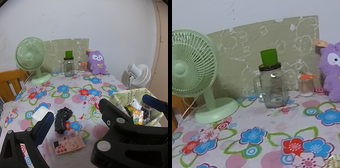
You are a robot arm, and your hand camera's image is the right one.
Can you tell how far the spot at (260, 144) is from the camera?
434 mm.

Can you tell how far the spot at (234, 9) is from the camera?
669 mm.

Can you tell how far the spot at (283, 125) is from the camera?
496 mm.

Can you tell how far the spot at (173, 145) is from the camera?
529 mm.

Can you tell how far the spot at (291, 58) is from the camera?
694 mm.

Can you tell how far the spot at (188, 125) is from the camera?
629 mm.

